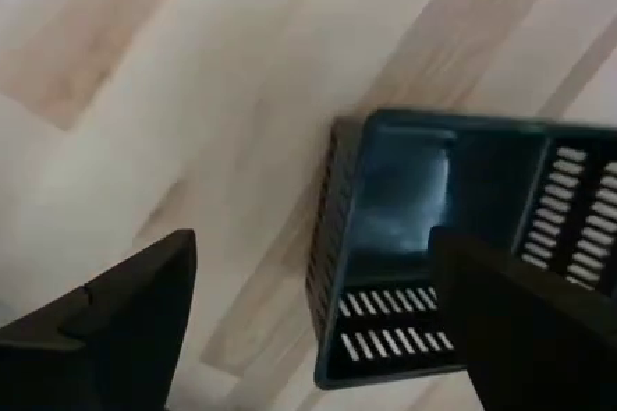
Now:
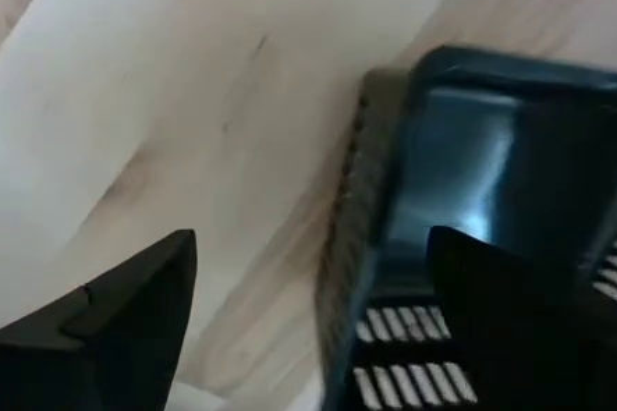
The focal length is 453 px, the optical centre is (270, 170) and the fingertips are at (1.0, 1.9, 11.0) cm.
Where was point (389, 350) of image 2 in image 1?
[365, 321]
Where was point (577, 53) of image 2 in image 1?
[479, 100]
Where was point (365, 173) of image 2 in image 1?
[339, 190]
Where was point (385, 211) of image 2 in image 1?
[353, 219]
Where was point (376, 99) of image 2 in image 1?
[342, 137]
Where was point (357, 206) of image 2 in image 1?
[335, 215]
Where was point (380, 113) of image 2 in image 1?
[346, 147]
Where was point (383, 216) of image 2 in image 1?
[352, 223]
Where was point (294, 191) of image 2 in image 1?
[287, 205]
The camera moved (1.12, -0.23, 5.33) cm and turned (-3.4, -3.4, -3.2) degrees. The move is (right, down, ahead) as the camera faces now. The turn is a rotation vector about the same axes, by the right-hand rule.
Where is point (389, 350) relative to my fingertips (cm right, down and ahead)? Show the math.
Same point in image 1: (365, 321)
Lens distortion: small
With the camera's turn undone = (365, 321) rotated by (3.4, 3.4, 3.2) degrees = (384, 299)
Shift in y = 299 - 350 = -51 px
Pixels from centre = 299 - 170 = 129 px
Depth = (focal length * move down - pixels from centre * move ahead) / shift = (453 * (-0.23) - 129 * 5.33) / (-51) = (-104.19 - 687.57) / (-51) = -791.76 / (-51) = 15.5 cm
Right of the camera = (x - centre x) * depth / focal length = (389 - 270) * 15.5 / 453 = 4.1 cm
Down from the camera = (y - centre y) * depth / focal length = (350 - 170) * 15.5 / 453 = 6.2 cm
Offset = (right, down, depth) - fingertips = (4.1, 6.2, 15.5) - (1.0, 1.9, 11.0) = (3.1, 4.3, 4.5) cm
Between the fingers? no
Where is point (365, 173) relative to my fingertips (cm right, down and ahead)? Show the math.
Same point in image 1: (339, 190)
Lens distortion: small
With the camera's turn undone = (339, 190) rotated by (3.4, 3.4, 3.2) degrees = (366, 168)
Shift in y = 168 - 173 = -5 px, too small to triangulate
Estimated depth: about 13.8 cm
Right of the camera = (x - centre x) * depth / focal length = (365 - 270) * 13.8 / 453 = 2.9 cm
Down from the camera = (y - centre y) * depth / focal length = (173 - 170) * 13.8 / 453 = 0.1 cm
Offset = (right, down, depth) - fingertips = (2.9, 0.1, 13.8) - (1.0, 1.9, 11.0) = (1.9, -1.8, 2.8) cm
Between the fingers? no
